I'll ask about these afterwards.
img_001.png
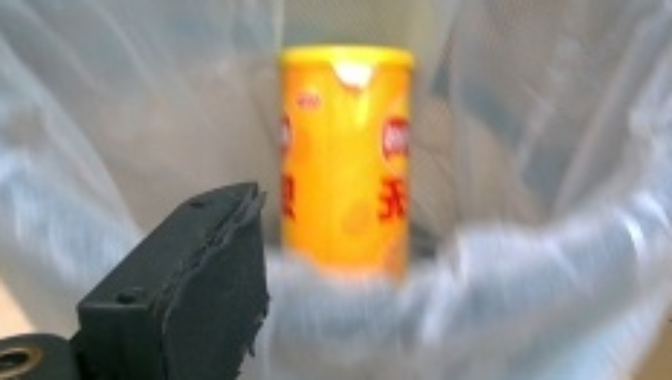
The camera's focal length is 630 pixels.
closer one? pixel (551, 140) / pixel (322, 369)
pixel (322, 369)
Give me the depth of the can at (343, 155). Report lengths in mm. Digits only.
299
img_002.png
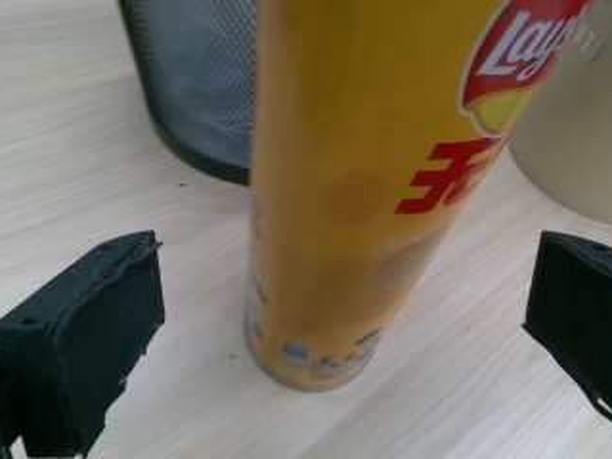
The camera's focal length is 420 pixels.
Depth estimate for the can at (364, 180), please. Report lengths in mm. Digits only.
99
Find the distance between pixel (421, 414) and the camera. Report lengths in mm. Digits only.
198
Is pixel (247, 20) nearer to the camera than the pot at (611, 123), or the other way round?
pixel (247, 20)
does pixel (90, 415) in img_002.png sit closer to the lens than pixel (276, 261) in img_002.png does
yes
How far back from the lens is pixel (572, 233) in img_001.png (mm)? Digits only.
143
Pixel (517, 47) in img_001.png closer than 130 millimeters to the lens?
no
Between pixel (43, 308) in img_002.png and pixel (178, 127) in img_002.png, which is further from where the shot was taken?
pixel (178, 127) in img_002.png
